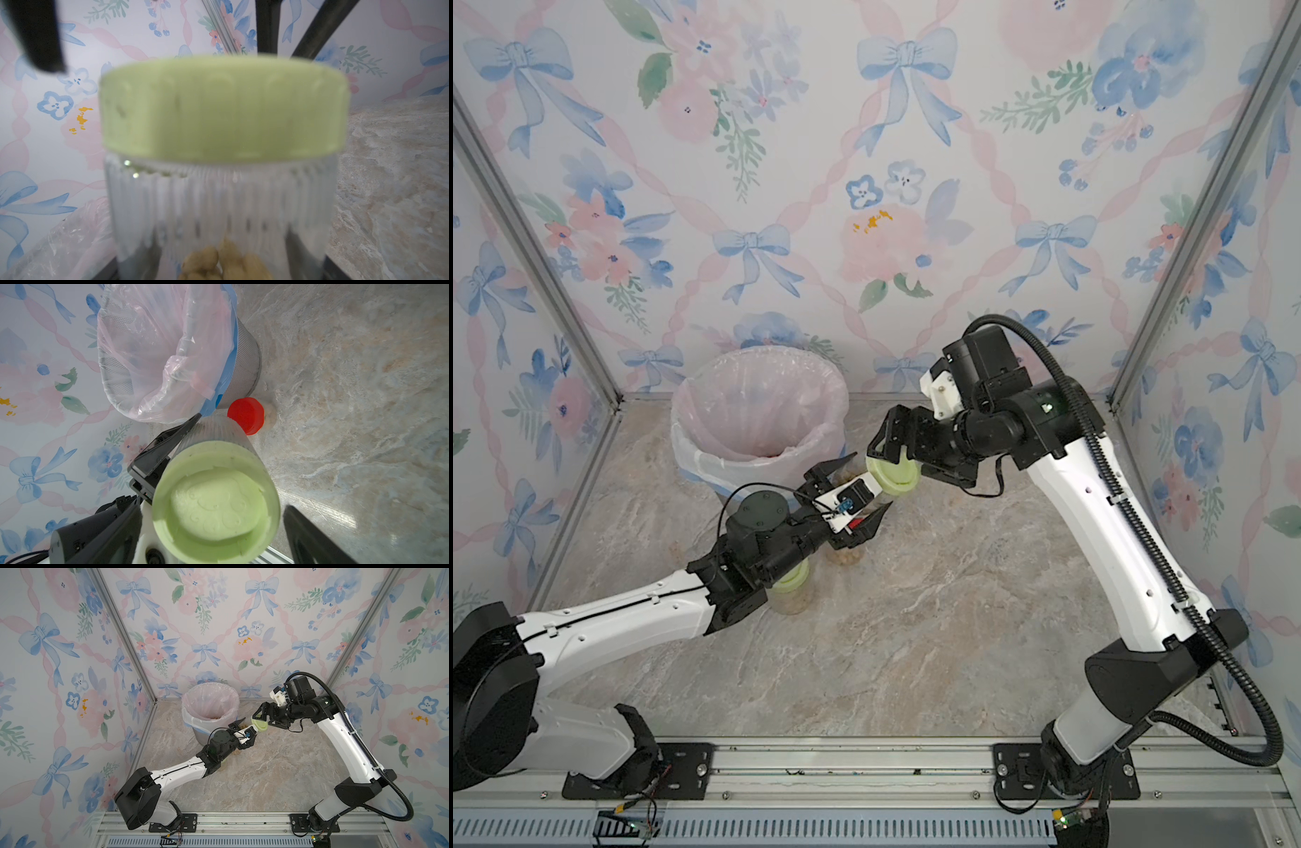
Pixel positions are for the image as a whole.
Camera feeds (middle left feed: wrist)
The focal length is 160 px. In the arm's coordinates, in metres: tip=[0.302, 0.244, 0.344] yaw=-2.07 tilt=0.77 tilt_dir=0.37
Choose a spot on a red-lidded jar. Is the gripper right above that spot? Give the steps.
Red-lidded jar: at (245, 415)
Spot straight below the gripper: (215, 513)
Offset right in the picture ~ -0.076 m (as if seen from straight overhead; perspective puts the point's pixel right of the landing spot)
Offset up in the picture ~ 0.068 m
Picture right, in the arm's axes = (cos(yaw), sin(yaw)) = (cos(-2.07), sin(-2.07)) = (-0.479, -0.878)
Picture up, in the arm's axes = (-sin(yaw), cos(yaw)) = (0.878, -0.479)
Move = offset right * picture right + offset up * picture up = -0.076 * (-0.479, -0.878) + 0.068 * (0.878, -0.479) = (0.096, 0.034) m
Goal = tip + move = (0.302, 0.244) + (0.096, 0.034) = (0.398, 0.278) m
Distance to move = sqrt(0.096**2 + 0.034**2) = 0.102 m
Lined up (within 0.02 m)? 0.102 >= 0.02, so no
